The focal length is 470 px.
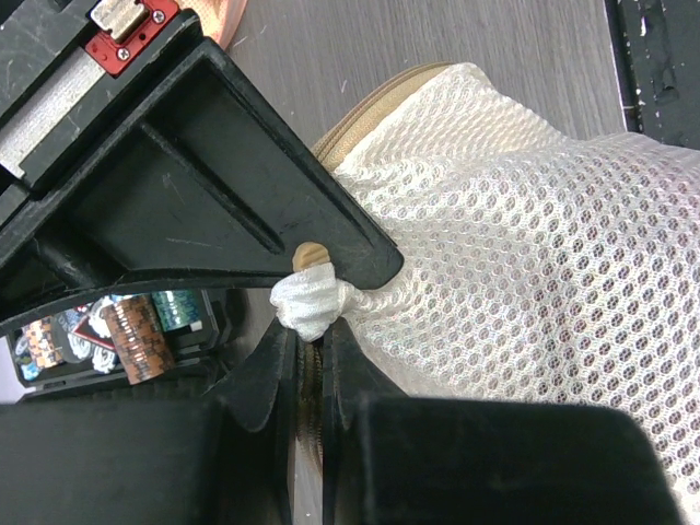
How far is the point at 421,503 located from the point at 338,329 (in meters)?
0.09

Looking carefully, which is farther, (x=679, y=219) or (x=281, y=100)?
(x=281, y=100)

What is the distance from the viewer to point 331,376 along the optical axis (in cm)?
9.2

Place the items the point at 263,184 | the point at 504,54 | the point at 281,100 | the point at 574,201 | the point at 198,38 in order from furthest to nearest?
the point at 281,100 → the point at 504,54 → the point at 574,201 → the point at 263,184 → the point at 198,38

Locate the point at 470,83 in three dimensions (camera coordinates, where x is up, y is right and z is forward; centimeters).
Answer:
(5.7, 3.8, 15.4)

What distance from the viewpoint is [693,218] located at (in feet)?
0.45

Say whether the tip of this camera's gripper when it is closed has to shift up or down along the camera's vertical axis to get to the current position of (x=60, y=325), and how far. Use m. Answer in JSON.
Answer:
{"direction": "down", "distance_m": 0.047}

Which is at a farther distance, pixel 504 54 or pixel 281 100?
pixel 281 100

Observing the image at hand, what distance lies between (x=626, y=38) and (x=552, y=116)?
0.06 metres

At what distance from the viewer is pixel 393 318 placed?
0.14m

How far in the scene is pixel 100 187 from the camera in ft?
0.36

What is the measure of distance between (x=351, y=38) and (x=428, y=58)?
0.07m

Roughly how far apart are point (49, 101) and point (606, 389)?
0.16m

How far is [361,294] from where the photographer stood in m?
0.14

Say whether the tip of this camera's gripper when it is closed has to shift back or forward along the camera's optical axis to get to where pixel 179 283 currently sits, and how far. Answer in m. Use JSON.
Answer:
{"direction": "back", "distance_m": 0.030}

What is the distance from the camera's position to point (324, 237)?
131mm

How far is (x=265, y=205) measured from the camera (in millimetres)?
123

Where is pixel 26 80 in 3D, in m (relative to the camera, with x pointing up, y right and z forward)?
(0.034, -0.060, 0.083)

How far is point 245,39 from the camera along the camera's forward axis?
0.41 metres

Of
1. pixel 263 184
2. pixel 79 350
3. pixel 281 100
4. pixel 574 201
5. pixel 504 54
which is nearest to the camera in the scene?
pixel 263 184

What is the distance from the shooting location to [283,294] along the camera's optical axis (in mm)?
124

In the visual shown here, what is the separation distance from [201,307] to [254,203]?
29.1 cm

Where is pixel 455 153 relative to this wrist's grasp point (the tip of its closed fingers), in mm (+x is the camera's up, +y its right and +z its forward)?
(53, 46, 2)

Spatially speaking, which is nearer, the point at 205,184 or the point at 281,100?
the point at 205,184

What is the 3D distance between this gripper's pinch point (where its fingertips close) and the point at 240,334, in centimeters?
29.4

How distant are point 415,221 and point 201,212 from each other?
64mm

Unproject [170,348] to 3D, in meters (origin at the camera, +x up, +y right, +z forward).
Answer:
(-0.076, -0.159, 0.406)
